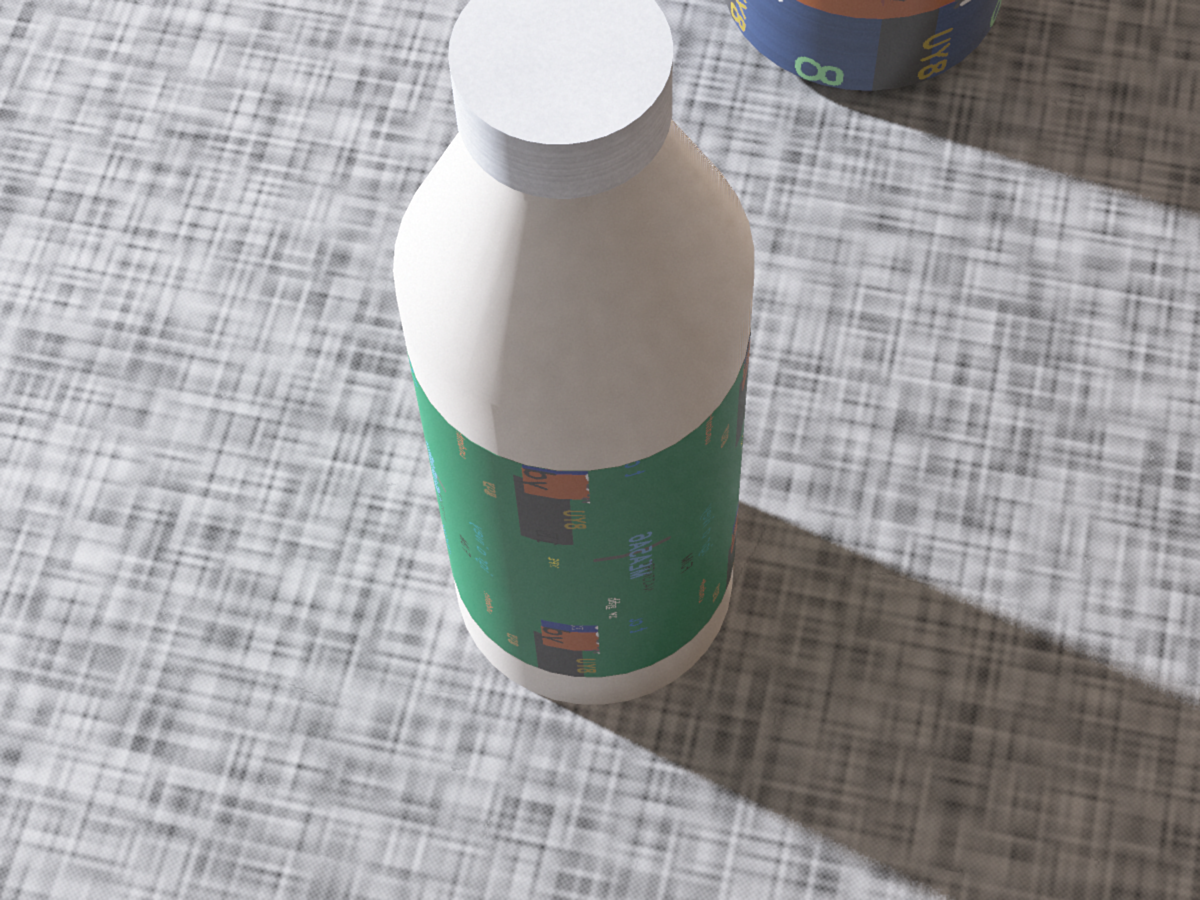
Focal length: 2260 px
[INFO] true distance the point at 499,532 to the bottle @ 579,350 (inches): 2.4
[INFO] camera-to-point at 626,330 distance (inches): 12.9
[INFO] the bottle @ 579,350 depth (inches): 12.9
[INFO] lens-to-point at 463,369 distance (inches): 13.3
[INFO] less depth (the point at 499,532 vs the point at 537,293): point at 537,293
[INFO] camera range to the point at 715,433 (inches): 14.3
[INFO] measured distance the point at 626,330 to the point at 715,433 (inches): 1.6
